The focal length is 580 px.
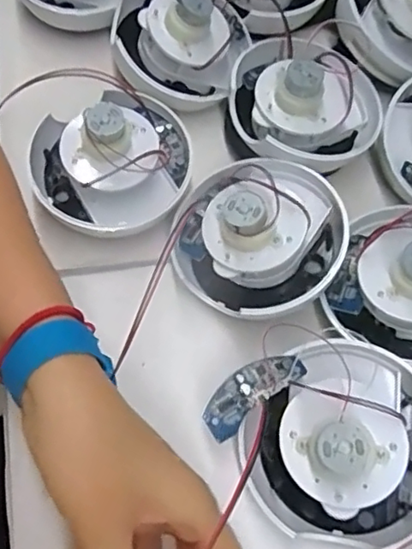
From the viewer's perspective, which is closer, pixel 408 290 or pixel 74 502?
pixel 74 502

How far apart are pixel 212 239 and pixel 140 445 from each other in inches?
5.23

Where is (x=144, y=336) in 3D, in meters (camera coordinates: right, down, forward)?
(-0.040, 0.039, 0.372)

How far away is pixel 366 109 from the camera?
0.419m

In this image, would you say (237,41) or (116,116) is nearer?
(116,116)

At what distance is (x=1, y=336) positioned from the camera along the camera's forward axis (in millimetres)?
295

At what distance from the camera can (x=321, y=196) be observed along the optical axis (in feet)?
1.223

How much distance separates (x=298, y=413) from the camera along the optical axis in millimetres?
322

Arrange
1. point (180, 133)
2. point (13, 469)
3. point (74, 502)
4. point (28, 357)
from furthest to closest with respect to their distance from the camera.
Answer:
point (180, 133) → point (13, 469) → point (28, 357) → point (74, 502)

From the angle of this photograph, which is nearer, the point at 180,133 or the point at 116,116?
the point at 116,116

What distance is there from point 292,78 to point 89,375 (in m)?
0.219

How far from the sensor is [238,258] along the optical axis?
0.347m

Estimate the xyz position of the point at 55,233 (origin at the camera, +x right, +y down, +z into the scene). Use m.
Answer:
(-0.101, -0.028, 0.385)

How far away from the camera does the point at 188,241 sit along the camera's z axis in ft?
1.256

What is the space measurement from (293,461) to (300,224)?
0.428ft

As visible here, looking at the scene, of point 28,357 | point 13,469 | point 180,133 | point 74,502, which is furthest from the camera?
point 180,133

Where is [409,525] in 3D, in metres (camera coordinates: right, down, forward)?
(0.106, 0.131, 0.325)

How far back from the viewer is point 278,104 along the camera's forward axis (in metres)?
0.383

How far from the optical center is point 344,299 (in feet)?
1.192

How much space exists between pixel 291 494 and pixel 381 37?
33.6cm

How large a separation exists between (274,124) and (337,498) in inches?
8.93

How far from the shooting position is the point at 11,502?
33.4cm

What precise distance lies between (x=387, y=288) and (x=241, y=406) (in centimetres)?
10.8
